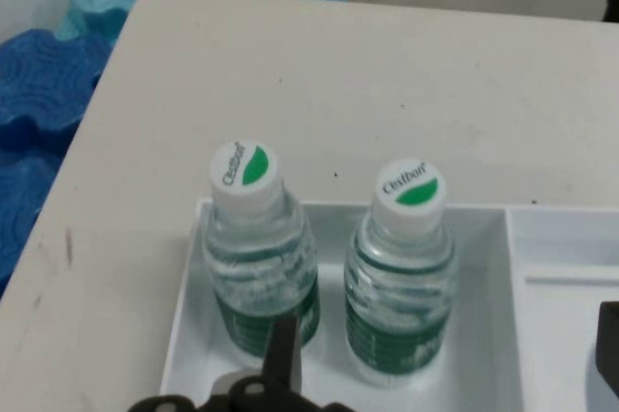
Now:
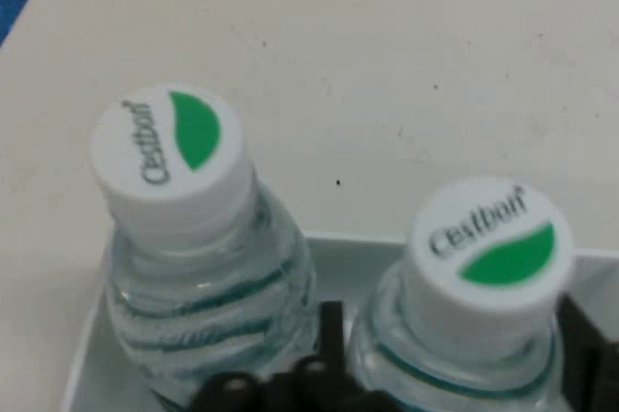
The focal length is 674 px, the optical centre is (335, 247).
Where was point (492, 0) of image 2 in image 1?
[443, 39]
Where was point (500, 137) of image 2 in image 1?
[446, 139]
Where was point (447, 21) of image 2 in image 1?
[410, 57]
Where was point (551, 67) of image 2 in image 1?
[484, 87]
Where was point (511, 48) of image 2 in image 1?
[456, 75]
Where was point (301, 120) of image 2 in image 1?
[307, 133]
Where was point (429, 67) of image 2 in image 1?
[397, 91]
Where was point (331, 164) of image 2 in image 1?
[329, 162]
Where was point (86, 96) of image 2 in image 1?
[158, 123]
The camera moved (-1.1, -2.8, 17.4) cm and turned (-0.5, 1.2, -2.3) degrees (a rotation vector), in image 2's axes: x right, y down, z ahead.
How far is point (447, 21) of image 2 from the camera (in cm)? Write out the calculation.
Same point in image 1: (410, 57)
Lens distortion: small
Corrected for the turn = (410, 57) rotated by (0.5, -1.2, 2.3) degrees = (404, 54)
Disparity in x = 404 − 447 = -43 px
Pixels from centre = 404 − 335 = 69 px
Depth = (focal length × move right − pixels from centre × move ahead) ÷ disparity = (674 × (-1.1) − 69 × 17.4) ÷ (-43) = (-741.4 − 1200.6) ÷ (-43) = -1942 ÷ (-43) = 45.2 cm
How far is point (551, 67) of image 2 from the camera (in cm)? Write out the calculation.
Same point in image 1: (484, 87)
Lens distortion: small
Corrected for the turn = (484, 87) rotated by (0.5, -1.2, 2.3) degrees = (476, 87)
Disparity in x = 476 − 551 = -75 px
Pixels from centre = 476 − 335 = 141 px
Depth = (focal length × move right − pixels from centre × move ahead) ÷ disparity = (674 × (-1.1) − 141 × 17.4) ÷ (-75) = (-741.4 − 2453.4) ÷ (-75) = -3194.8 ÷ (-75) = 42.6 cm
